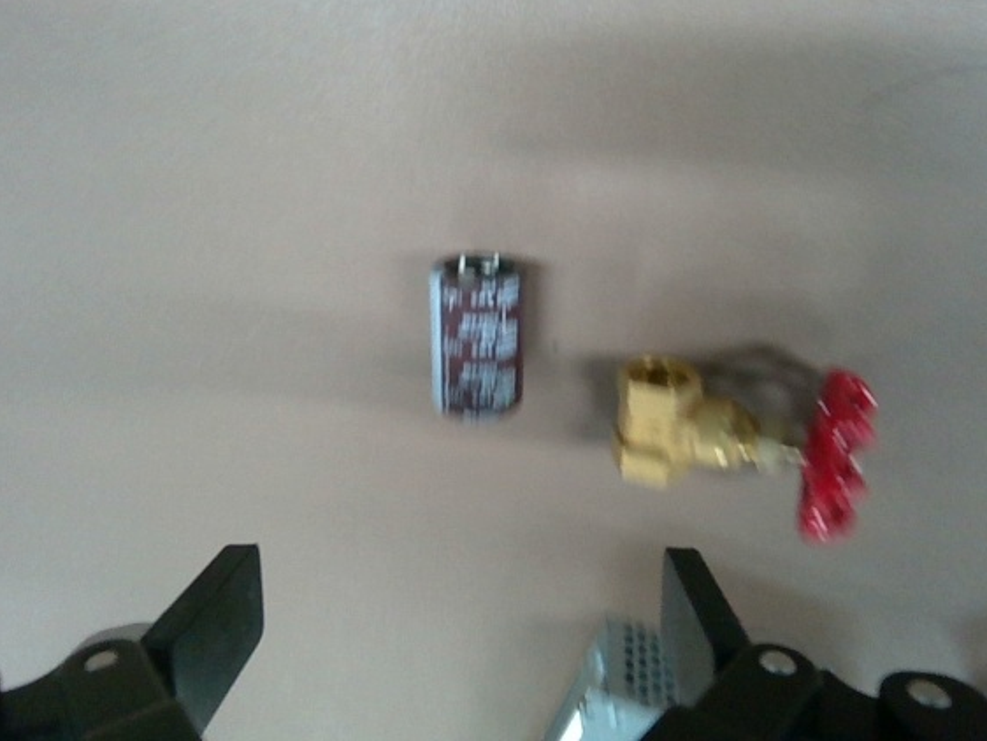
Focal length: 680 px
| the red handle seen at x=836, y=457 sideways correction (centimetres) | 10.0 right |
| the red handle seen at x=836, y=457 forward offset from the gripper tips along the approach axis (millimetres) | 21 |
